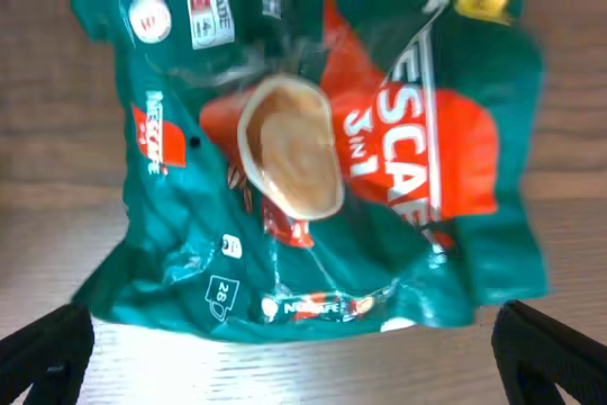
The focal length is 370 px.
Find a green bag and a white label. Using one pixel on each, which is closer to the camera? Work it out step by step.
Green bag: pixel (238, 264), depth ≈ 16.8 cm
White label: pixel (206, 29), depth ≈ 13.0 cm
Comparison: 13.0 < 16.8
Closer to the camera: white label
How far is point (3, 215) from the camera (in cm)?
22.7
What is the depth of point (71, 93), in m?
0.216
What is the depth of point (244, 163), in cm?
13.3
